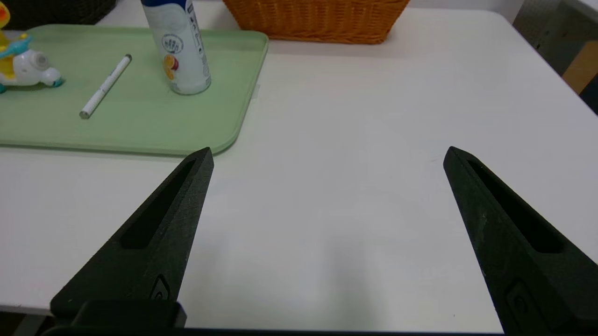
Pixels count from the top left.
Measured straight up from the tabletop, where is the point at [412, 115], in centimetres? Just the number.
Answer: 0.0
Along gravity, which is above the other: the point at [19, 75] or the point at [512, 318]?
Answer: point at [512, 318]
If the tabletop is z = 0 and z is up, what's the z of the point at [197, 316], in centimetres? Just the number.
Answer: 0.0
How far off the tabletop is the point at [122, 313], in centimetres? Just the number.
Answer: 15.6
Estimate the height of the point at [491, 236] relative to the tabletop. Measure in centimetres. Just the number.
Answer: 13.8
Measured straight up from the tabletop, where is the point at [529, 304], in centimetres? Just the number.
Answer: 14.1
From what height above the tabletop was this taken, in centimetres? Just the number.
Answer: 21.4
